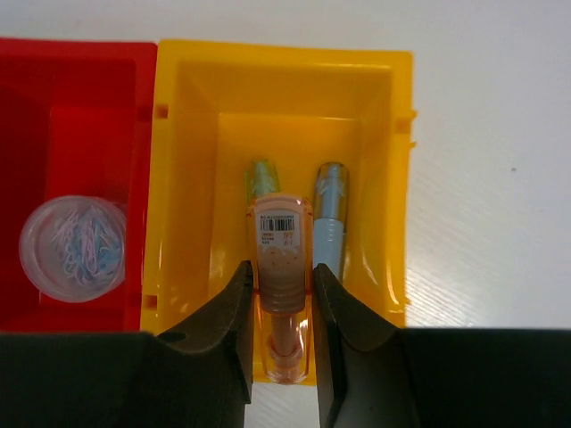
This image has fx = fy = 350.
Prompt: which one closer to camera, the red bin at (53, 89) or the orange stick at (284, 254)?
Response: orange stick

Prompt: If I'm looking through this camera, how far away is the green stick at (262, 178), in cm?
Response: 22.0

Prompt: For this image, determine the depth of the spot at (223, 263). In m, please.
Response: 0.229

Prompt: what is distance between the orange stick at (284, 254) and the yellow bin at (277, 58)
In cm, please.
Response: 9.0

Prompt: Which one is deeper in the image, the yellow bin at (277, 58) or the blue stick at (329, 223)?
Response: blue stick

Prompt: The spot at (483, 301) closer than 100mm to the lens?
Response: No.

